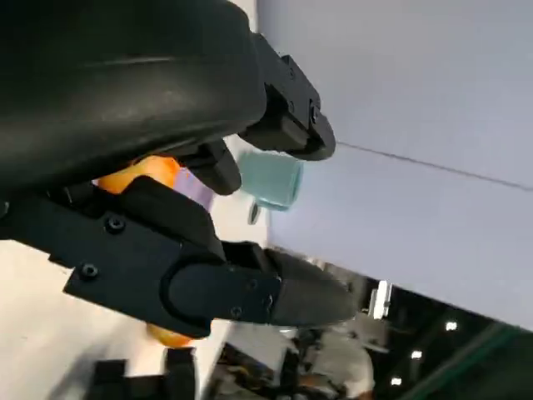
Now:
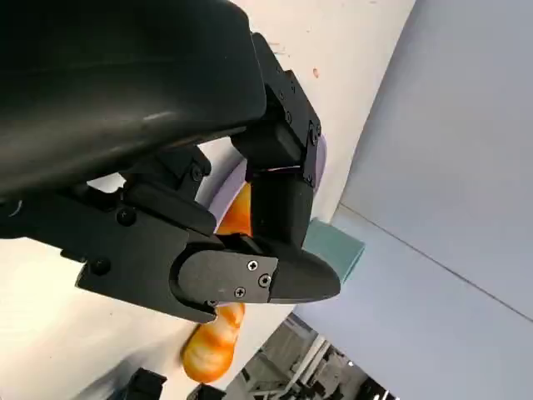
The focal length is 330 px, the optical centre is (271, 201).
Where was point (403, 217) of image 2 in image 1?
[331, 118]
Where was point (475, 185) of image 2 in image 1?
[386, 62]
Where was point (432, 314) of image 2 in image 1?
[387, 201]
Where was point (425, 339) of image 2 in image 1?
[389, 225]
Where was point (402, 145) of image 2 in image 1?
[304, 43]
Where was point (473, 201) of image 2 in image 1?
[389, 79]
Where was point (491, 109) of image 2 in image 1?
out of view
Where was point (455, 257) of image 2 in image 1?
[390, 141]
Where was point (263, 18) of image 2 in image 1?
out of view
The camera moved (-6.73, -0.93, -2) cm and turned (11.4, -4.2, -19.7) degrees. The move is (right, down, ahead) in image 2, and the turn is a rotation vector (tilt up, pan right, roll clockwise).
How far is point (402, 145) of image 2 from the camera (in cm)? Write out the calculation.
Match in image 1: (304, 43)
Lens distortion: small
Without the rotation = (304, 43) rotated by (-11.4, 4.2, 19.7) degrees = (363, 138)
Disparity in x = 363 - 402 = -39 px
Pixels from centre = 363 - 271 = 92 px
Depth = (focal length · move right - pixels from centre · move ahead) / disparity = (330 · (-6.73) - 92 · (-2)) / (-39) = (-2220.9 - (-184)) / (-39) = -2036.9 / (-39) = 52.2 cm
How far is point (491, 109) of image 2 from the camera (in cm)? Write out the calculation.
Match in image 1: out of view, so can't triangulate
Depth by eye ≈ 42.7 cm
